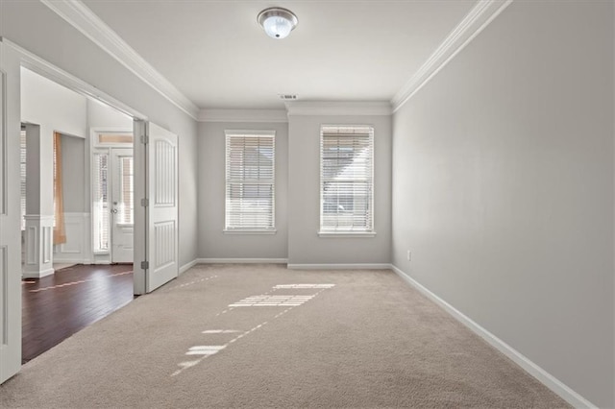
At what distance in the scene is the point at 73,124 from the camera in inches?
249

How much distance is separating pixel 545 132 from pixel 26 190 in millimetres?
6726

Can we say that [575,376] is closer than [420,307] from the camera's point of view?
Yes

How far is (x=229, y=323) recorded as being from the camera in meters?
3.43

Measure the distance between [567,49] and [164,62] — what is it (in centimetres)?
389

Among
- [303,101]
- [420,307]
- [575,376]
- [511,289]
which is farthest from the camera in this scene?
[303,101]

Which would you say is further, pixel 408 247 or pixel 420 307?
pixel 408 247

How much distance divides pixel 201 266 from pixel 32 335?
3.21m

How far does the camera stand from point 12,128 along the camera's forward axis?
2385mm

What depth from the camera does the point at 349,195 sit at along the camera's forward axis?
6203mm

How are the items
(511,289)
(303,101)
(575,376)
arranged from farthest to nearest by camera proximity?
(303,101), (511,289), (575,376)

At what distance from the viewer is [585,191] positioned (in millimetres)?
1982

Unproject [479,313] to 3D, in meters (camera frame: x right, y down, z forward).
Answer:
(1.48, 0.94, 3.13)

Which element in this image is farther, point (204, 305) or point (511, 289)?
point (204, 305)

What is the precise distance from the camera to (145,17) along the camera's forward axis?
320cm

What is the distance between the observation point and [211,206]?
21.7 ft

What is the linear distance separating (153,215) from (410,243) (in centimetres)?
343

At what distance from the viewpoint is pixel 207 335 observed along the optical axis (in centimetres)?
312

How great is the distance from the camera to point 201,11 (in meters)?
3.10

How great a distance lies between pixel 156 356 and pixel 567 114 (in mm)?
3150

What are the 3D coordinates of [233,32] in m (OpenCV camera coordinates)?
(-0.70, -1.65, 3.49)

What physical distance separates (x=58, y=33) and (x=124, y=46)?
0.92 meters

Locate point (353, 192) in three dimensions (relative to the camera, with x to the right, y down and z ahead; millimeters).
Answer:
(777, -204, 6199)
